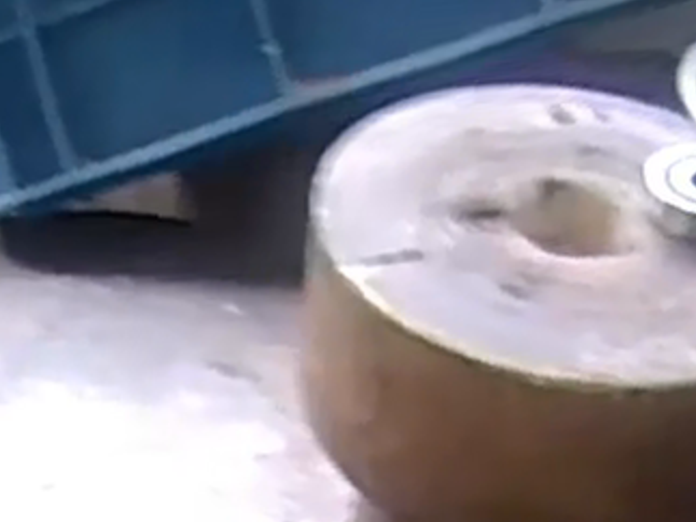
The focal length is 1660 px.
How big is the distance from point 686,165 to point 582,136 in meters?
0.040

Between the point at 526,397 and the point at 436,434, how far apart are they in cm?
3.1

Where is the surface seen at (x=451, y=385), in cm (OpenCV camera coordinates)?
(2.7, 3.2, 43.1)

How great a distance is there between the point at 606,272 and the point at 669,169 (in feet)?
0.153

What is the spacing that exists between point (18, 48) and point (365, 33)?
0.152m

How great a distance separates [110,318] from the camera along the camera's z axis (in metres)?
0.740

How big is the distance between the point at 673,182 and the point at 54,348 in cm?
32.7

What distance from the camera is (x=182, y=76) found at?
0.744m

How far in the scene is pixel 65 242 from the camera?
787 millimetres

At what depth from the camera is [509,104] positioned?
53.2 centimetres

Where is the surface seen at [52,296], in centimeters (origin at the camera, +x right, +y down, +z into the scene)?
(-13.3, 1.6, 74.7)

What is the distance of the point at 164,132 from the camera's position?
0.742 m

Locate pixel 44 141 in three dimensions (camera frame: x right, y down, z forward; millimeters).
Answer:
(-134, -52, 740)

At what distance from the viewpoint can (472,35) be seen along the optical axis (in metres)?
0.738

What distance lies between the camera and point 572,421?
42.8 cm

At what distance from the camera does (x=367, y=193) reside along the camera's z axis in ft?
1.581

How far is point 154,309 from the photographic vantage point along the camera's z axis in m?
0.746
